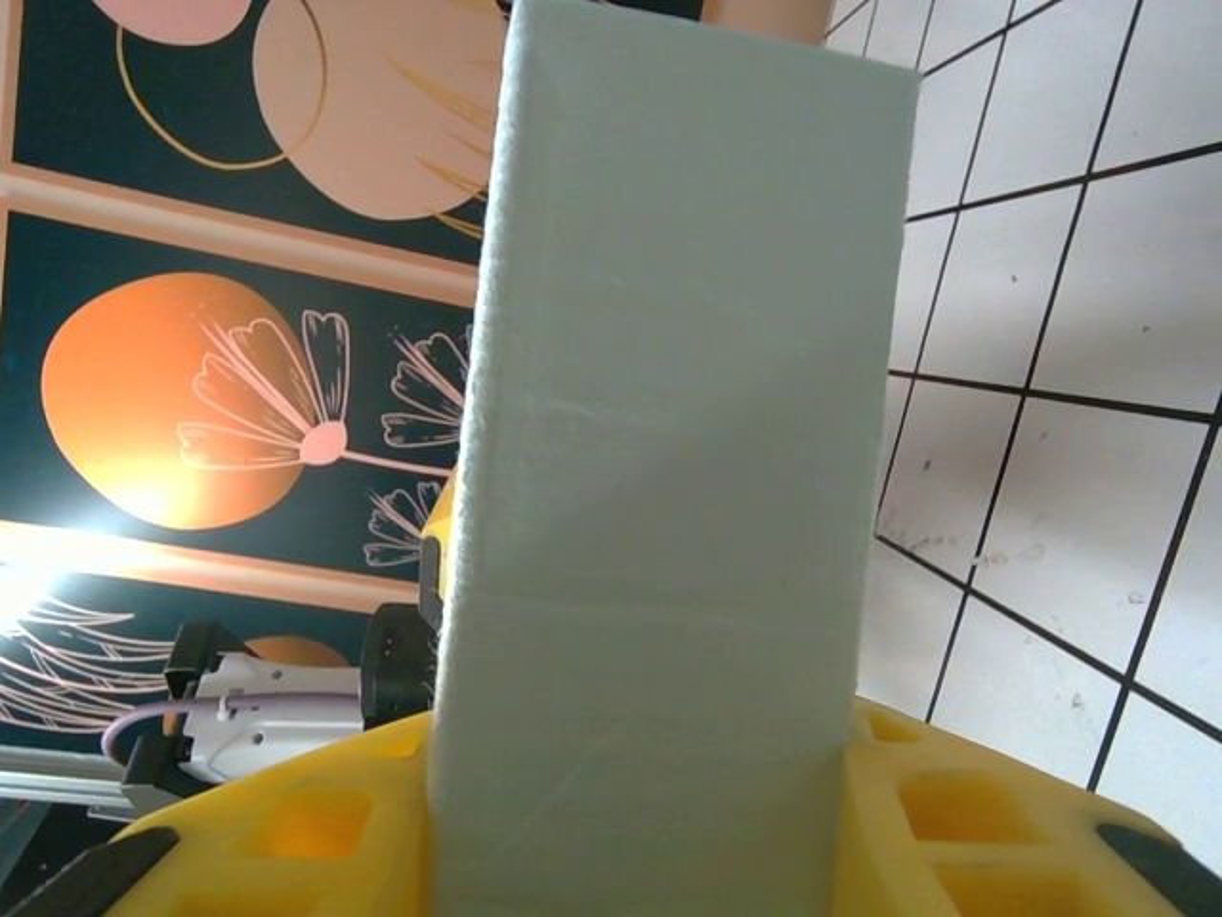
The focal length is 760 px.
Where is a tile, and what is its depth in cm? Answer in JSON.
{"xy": [1096, 478], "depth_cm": 31.0}
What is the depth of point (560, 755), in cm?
7.0
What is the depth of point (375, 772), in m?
0.073
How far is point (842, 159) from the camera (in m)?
0.072
